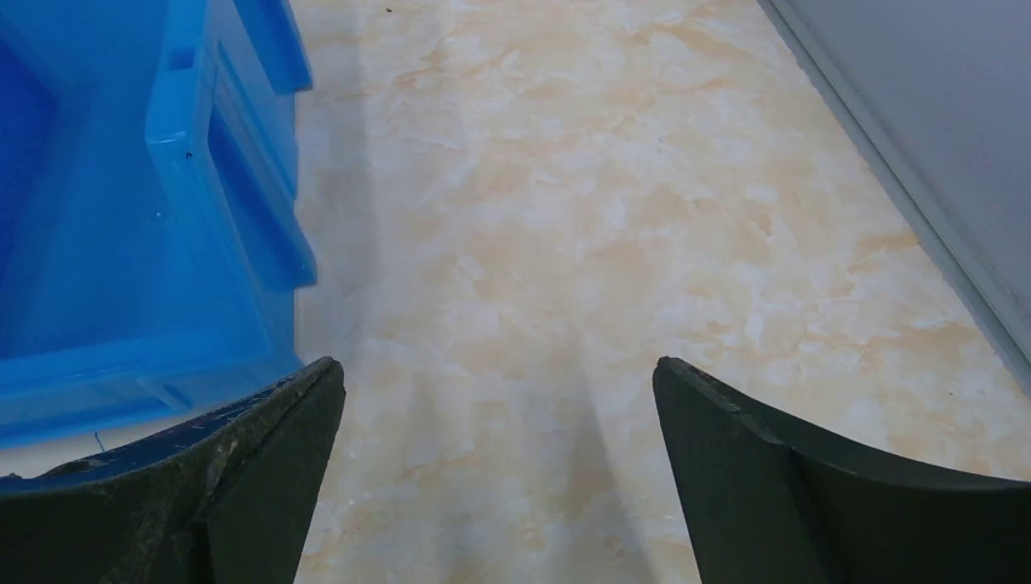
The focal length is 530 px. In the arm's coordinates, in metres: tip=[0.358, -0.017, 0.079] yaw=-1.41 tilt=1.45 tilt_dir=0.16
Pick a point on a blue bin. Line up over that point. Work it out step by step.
Blue bin: pixel (156, 252)
Spot straight below the gripper: (505, 442)
Gap right in the picture ≈ -0.164 m
Gap up in the picture ≈ 0.087 m
Picture right, in the arm's axes = (cos(yaw), sin(yaw)) = (cos(-1.41), sin(-1.41)) = (0.160, -0.987)
Picture up, in the arm's axes = (-sin(yaw), cos(yaw)) = (0.987, 0.160)
Move = gap right × picture right + gap up × picture up = -0.164 × (0.160, -0.987) + 0.087 × (0.987, 0.160) = (0.060, 0.176) m
Target = tip + move = (0.358, -0.017) + (0.060, 0.176) = (0.418, 0.159) m
Length of the move = √(0.060² + 0.176²) = 0.186 m
Lined up already (within 0.02 m)? 0.186 ≥ 0.02, so no
